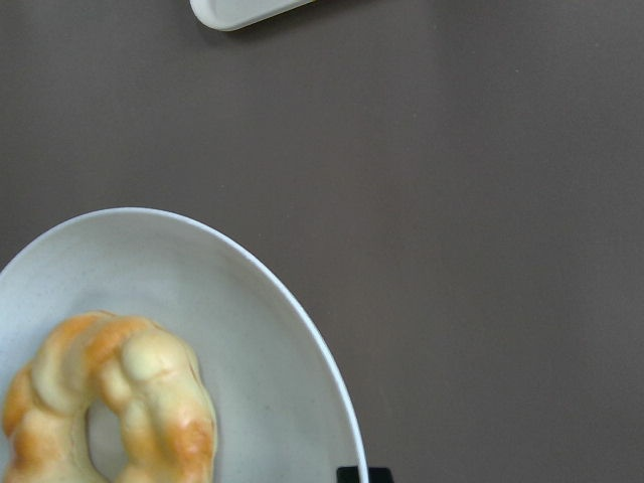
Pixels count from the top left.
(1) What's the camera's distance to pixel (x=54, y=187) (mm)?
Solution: 410 mm
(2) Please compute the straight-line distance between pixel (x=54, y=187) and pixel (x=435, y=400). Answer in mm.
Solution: 360 mm
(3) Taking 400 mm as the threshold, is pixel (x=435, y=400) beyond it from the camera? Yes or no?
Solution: no
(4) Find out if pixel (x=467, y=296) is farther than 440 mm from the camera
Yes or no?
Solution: no
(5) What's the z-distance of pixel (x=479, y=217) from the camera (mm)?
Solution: 270 mm
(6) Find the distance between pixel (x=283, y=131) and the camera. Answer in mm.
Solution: 316 mm
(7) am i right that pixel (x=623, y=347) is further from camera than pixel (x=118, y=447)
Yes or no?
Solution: yes
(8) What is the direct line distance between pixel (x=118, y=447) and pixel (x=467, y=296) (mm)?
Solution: 194 mm
